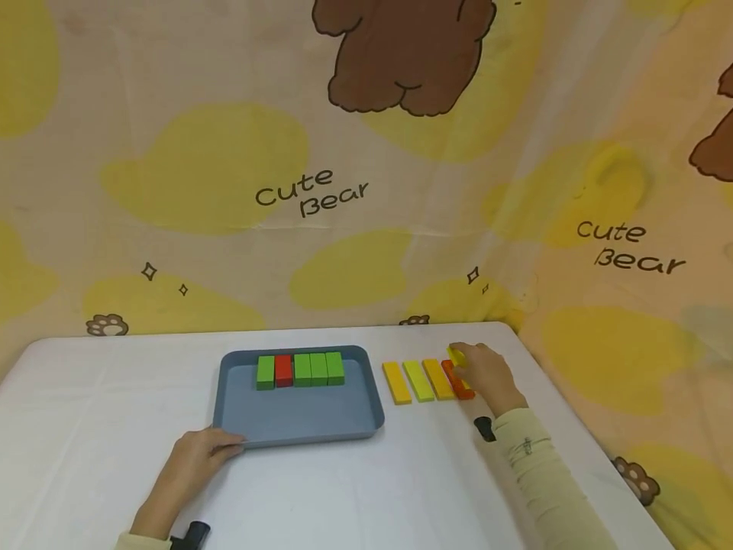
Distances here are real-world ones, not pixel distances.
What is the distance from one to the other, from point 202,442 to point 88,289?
0.375 metres

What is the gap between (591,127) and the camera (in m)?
0.605

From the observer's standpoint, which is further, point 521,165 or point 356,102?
point 521,165

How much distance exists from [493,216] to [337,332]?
40.2 centimetres

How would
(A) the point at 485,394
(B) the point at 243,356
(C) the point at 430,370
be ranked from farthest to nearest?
(C) the point at 430,370 → (B) the point at 243,356 → (A) the point at 485,394

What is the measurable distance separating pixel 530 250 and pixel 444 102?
1.316 feet

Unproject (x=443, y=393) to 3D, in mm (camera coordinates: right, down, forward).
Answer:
(141, 245, 686)

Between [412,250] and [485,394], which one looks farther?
[412,250]

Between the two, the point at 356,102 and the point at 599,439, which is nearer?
the point at 356,102

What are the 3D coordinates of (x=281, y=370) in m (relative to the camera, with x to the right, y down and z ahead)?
(-0.155, 0.193, 0.644)

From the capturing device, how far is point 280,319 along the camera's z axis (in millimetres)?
741

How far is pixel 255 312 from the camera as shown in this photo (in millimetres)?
713

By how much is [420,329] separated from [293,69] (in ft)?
1.969

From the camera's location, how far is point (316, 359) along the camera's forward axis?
2.223 feet

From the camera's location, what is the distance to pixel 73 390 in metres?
0.574

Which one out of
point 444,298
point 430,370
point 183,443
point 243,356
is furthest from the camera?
point 444,298

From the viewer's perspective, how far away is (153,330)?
0.690 m

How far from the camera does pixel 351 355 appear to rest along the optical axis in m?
0.710

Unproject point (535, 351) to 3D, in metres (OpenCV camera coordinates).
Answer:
(0.354, 0.180, 0.803)

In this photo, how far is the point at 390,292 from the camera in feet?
2.476

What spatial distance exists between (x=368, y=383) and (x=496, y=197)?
44.5 cm

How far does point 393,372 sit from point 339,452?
18.9 centimetres

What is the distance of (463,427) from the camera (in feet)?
2.103
